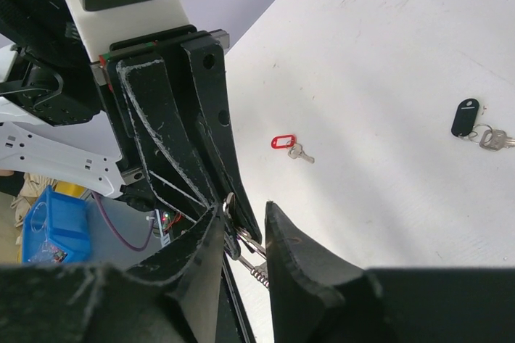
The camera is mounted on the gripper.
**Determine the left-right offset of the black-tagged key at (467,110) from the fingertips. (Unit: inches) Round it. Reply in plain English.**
Centering the tool tip on the black-tagged key at (467,110) calls for a sideways translation of 10 in right.

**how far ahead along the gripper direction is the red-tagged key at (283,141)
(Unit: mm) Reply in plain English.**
The forward distance from the fingertips along the gripper's pointing direction to the red-tagged key at (283,141) is 294 mm.

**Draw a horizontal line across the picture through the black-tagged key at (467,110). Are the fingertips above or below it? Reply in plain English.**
The fingertips appear below the black-tagged key at (467,110) in the picture.

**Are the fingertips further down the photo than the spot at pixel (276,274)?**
No.

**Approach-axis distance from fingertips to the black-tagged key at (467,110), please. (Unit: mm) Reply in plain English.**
The approach depth from the fingertips to the black-tagged key at (467,110) is about 204 mm.

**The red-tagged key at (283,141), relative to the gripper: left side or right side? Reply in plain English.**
With respect to the fingers, the red-tagged key at (283,141) is located on the right.

